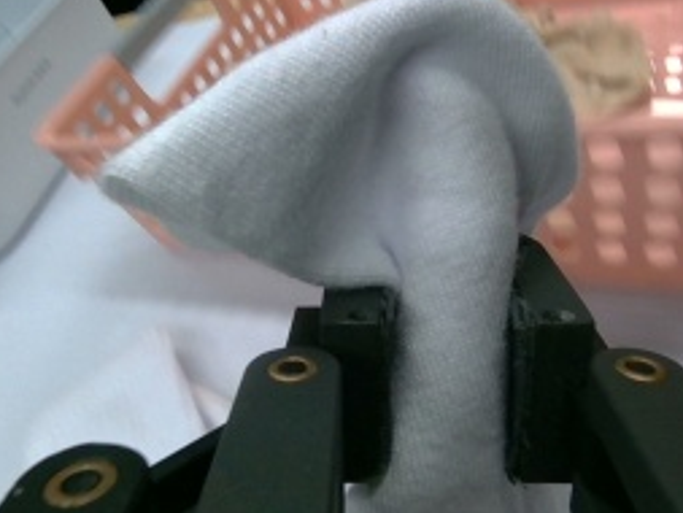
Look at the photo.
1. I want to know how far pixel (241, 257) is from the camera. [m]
Around 0.290 meters.
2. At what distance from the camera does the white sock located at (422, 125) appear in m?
Around 0.081 meters.
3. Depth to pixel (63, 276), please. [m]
Around 0.336 meters.
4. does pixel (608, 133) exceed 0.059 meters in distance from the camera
Yep.
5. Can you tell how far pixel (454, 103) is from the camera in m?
Around 0.080 meters.
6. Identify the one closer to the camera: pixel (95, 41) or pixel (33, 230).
Pixel (33, 230).
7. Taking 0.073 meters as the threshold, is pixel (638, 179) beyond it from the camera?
Yep.
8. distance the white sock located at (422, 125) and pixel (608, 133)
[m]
Around 0.087 meters.
